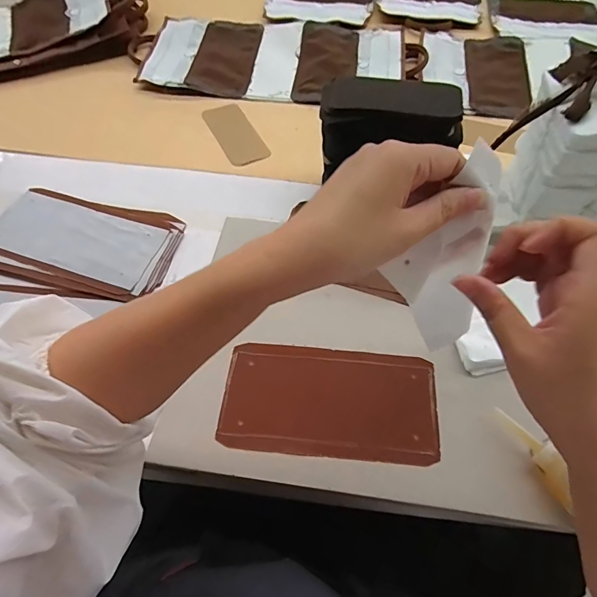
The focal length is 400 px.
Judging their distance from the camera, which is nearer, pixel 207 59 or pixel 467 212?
pixel 467 212

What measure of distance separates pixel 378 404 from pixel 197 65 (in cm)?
75.4

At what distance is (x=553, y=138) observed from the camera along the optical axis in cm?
49.4

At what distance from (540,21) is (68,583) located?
1217 millimetres

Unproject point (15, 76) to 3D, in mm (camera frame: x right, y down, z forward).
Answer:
(-549, -431, 807)

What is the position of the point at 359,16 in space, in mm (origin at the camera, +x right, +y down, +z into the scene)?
(137, -627, 889)

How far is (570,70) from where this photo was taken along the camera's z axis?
469 mm

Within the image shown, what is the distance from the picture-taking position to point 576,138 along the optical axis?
456 millimetres

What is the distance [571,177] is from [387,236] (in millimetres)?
428

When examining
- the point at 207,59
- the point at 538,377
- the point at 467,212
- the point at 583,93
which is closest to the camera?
the point at 538,377

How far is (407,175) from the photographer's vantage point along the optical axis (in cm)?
21.9

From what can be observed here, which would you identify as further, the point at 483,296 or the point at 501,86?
the point at 501,86

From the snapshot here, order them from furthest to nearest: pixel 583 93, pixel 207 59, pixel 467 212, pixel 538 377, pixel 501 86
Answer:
pixel 207 59
pixel 501 86
pixel 583 93
pixel 467 212
pixel 538 377

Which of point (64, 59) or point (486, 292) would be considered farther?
point (64, 59)

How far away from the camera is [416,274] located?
0.27 meters

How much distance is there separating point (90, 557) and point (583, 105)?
0.64 metres

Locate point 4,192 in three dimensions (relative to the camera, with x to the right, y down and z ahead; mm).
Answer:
(-460, -166, 651)

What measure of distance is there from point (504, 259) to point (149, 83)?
2.538ft

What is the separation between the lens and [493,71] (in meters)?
0.78

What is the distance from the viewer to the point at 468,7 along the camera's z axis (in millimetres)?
905

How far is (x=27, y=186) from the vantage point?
25.62 inches

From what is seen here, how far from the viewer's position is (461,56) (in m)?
0.80

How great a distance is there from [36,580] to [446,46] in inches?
39.66
